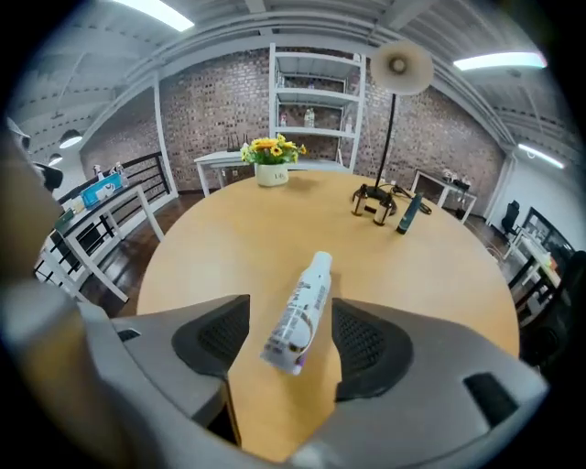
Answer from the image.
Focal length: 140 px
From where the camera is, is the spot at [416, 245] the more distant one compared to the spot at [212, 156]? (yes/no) no
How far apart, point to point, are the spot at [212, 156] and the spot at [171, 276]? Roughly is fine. They're about 187 cm apart.
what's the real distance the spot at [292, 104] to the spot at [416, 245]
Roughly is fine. Around 229 cm.
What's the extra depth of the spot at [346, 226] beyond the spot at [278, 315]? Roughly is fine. Around 15 cm, I think.
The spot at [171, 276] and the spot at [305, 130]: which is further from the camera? The farther one is the spot at [305, 130].
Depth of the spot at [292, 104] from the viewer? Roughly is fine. That's 160 cm.
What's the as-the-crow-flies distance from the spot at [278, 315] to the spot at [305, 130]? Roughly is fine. The distance is about 164 cm.
